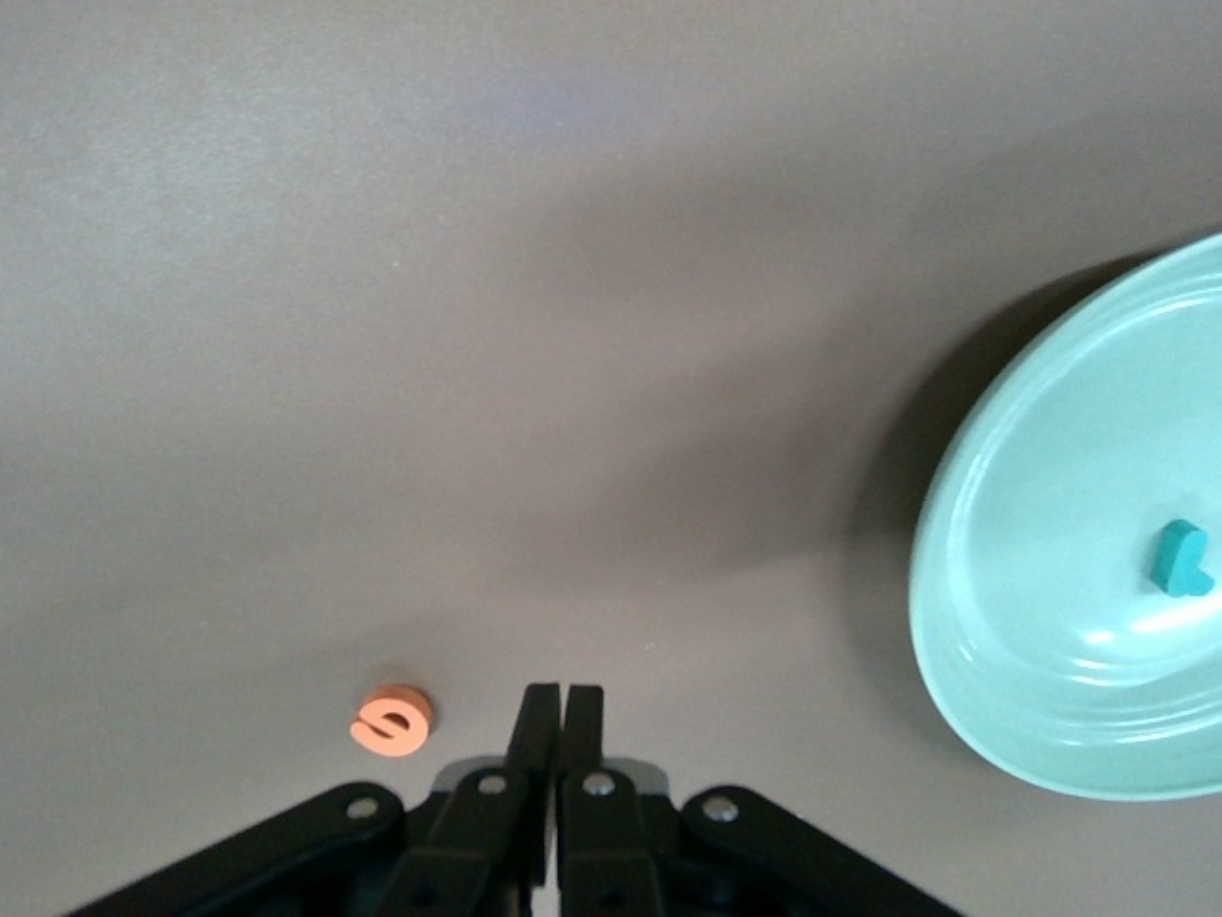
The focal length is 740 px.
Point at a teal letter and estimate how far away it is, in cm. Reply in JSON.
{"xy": [1179, 558], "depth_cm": 24.1}
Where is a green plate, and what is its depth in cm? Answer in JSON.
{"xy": [1070, 631], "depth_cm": 25.6}
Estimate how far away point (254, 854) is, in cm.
9.7
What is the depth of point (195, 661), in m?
0.25
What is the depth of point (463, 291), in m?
0.21
